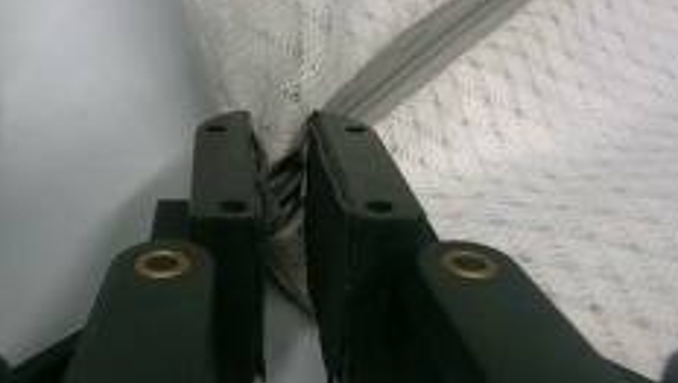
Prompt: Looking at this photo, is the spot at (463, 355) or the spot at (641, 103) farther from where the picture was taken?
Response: the spot at (641, 103)

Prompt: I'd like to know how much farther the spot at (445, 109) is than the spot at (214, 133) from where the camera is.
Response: approximately 3.1 cm

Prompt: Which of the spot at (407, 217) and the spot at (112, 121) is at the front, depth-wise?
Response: the spot at (407, 217)

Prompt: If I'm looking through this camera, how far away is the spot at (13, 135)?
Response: approximately 10.6 cm

